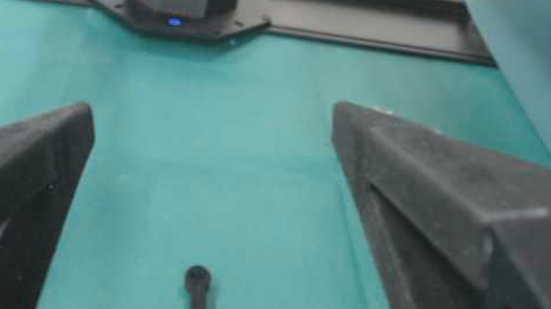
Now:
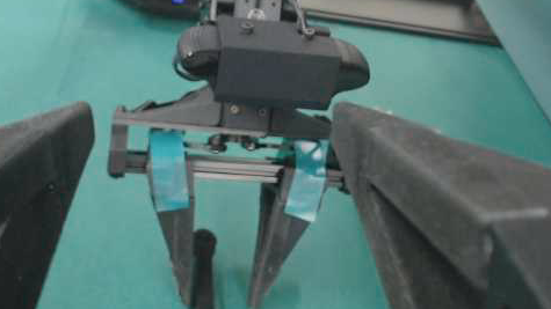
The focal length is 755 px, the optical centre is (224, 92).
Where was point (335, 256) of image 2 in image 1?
[328, 290]
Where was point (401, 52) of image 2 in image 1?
[397, 73]
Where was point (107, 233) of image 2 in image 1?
[102, 268]
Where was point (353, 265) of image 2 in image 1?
[345, 299]
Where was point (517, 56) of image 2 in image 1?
[513, 76]
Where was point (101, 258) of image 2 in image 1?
[96, 295]
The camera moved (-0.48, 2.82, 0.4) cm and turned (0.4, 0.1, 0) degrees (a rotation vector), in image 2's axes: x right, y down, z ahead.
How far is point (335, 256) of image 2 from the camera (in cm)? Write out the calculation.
In image 1: (328, 290)
Lens distortion: small
With the camera's turn undone = (328, 290) rotated by (-0.4, -0.1, 0) degrees = (327, 296)
Shift in y = 296 - 256 = 40 px
Pixels from centre = 296 - 92 = 204 px
Depth = (focal length · move down - pixels from centre · move ahead) / shift = (755 · 2.82 - 204 · 0.4) / 40 = (2129.1 - 81.6) / 40 = 2047.5 / 40 = 51.2 cm
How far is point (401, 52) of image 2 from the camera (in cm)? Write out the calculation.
In image 1: (397, 73)
Lens distortion: small
With the camera's turn undone = (397, 73) rotated by (-0.4, -0.1, 0) degrees = (396, 78)
Shift in y = 78 - 52 = 26 px
Pixels from centre = 78 - 92 = -14 px
Depth = (focal length · move down - pixels from centre · move ahead) / shift = (755 · 2.82 - (-14) · 0.4) / 26 = (2129.1 - (-5.6)) / 26 = 2134.7 / 26 = 82.1 cm
